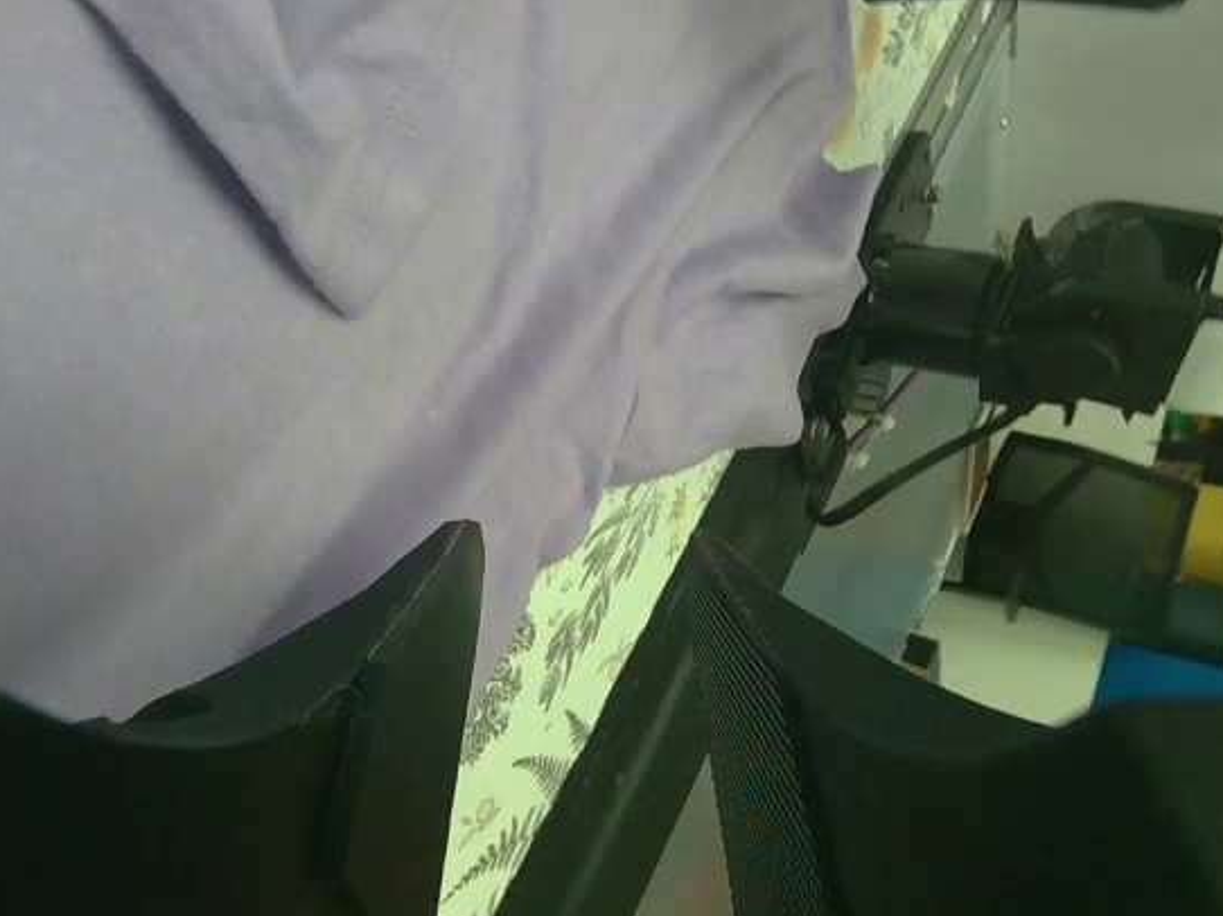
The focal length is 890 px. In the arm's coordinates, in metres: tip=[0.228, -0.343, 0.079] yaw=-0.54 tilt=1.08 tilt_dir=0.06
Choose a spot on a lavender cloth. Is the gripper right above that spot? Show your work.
Lavender cloth: pixel (328, 219)
Where the gripper would land: (311, 462)
Offset right in the picture ≈ 0.008 m
Offset up in the picture ≈ 0.049 m
Picture right, in the arm's axes = (cos(yaw), sin(yaw)) = (cos(-0.54), sin(-0.54)) = (0.858, -0.514)
Picture up, in the arm's axes = (-sin(yaw), cos(yaw)) = (0.514, 0.858)
Move = offset right * picture right + offset up * picture up = 0.008 * (0.858, -0.514) + 0.049 * (0.514, 0.858) = (0.032, 0.038) m
Target = tip + move = (0.228, -0.343) + (0.032, 0.038) = (0.260, -0.305) m
Distance to move = sqrt(0.032^2 + 0.038^2) = 0.050 m
Lined up (within 0.02 m)? 0.050 >= 0.02, so no
